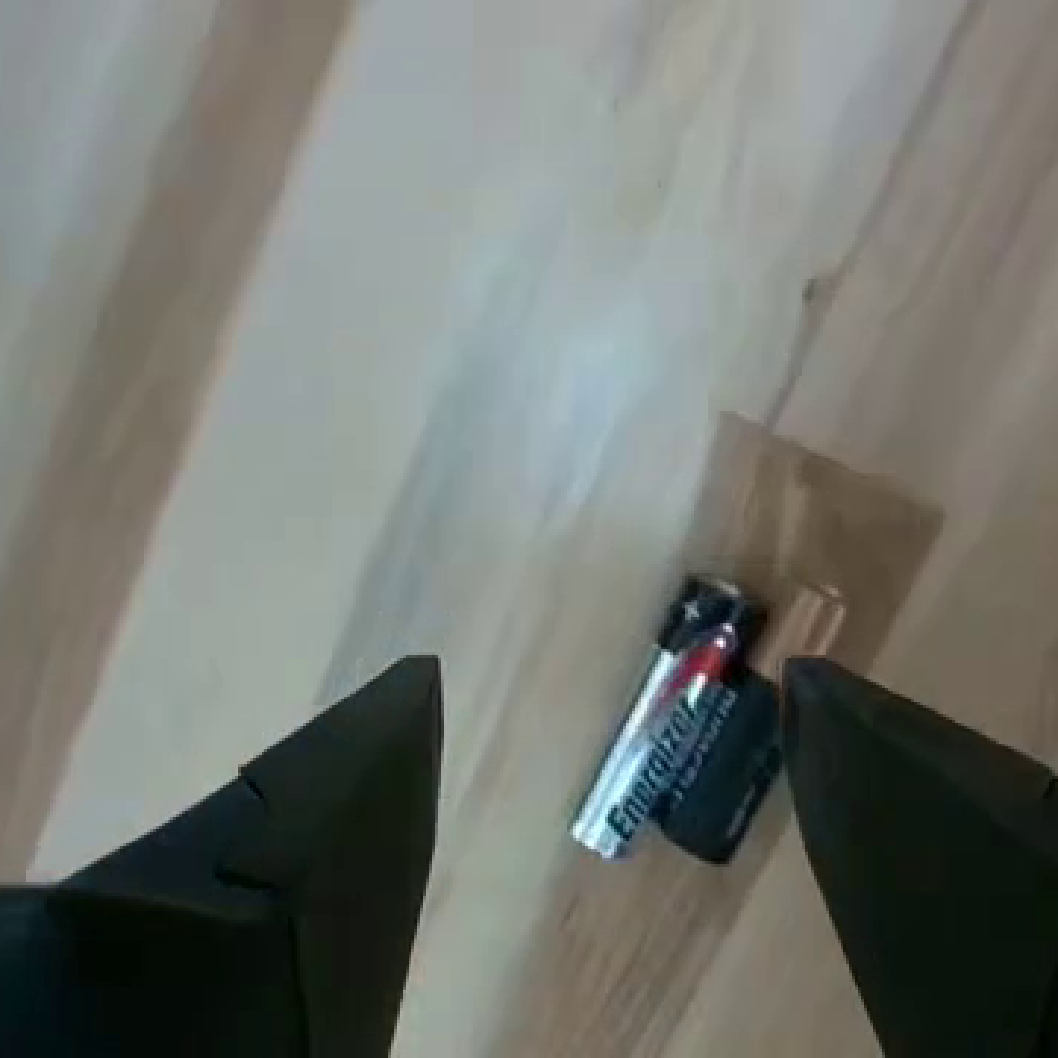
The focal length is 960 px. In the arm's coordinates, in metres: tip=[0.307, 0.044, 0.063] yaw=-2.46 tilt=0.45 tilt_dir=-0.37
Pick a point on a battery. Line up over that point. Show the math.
Battery: pixel (712, 618)
Going straight down, the gripper lands at: (660, 667)
Error right in the picture: about 0.008 m
Error up in the picture: about 0.007 m
Picture right, in the arm's axes = (cos(yaw), sin(yaw)) = (cos(-2.46), sin(-2.46)) = (-0.777, -0.630)
Picture up, in the arm's axes = (-sin(yaw), cos(yaw)) = (0.630, -0.777)
Move = error right * picture right + error up * picture up = 0.008 * (-0.777, -0.630) + 0.007 * (0.630, -0.777) = (-0.002, -0.010) m
New position = tip + move = (0.307, 0.044) + (-0.002, -0.010) = (0.305, 0.034) m
Length of the move = sqrt((-0.002)^2 + (-0.010)^2) = 0.010 m
Lined up before the move (within 0.02 m)? 0.010 < 0.02, so yes
